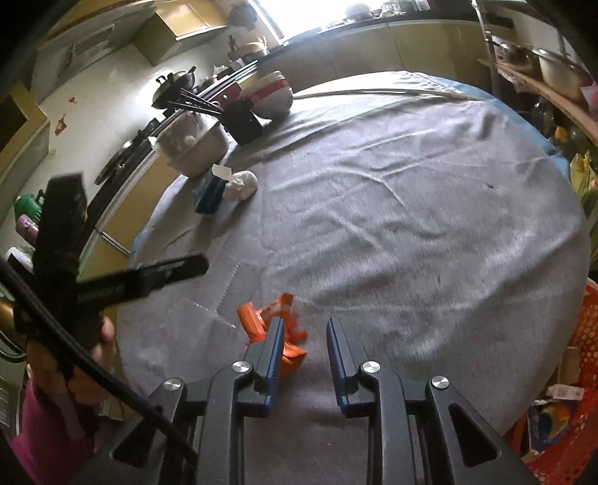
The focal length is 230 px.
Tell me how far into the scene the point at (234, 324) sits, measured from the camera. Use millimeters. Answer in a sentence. Along the camera's viewing axis, the point at (234, 324) is 215 millimeters out.
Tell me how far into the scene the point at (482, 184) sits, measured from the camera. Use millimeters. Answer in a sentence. Along the camera's viewing axis, the point at (482, 184) is 166 millimeters out.
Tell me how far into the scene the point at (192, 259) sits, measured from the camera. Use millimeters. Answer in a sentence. Along the camera's viewing axis, the point at (192, 259) is 166 millimeters out.
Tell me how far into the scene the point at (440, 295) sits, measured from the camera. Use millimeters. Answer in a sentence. Along the camera's viewing axis, the point at (440, 295) is 143 millimeters out.
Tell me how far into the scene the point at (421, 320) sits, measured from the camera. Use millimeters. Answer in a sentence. Along the camera's viewing axis, the point at (421, 320) is 142 millimeters out.
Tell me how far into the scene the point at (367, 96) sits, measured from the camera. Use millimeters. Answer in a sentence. Along the camera's viewing axis, the point at (367, 96) is 365 millimeters out.
